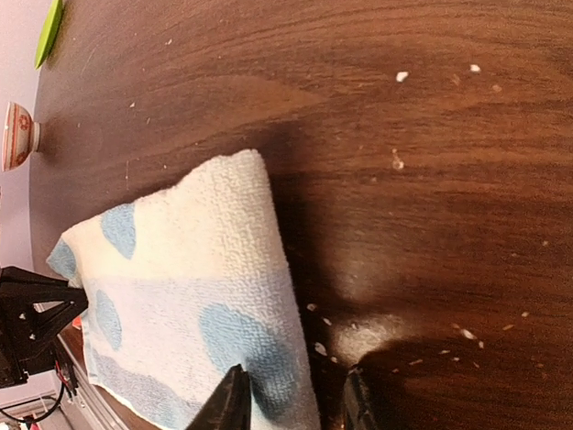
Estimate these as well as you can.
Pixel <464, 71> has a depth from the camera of 68 mm.
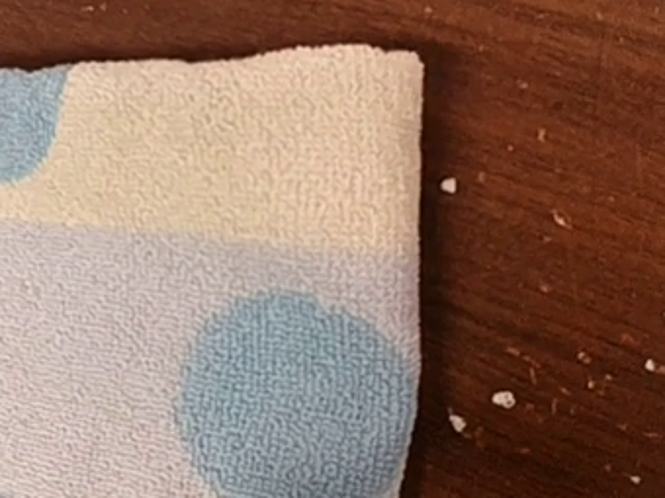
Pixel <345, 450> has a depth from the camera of 114 mm.
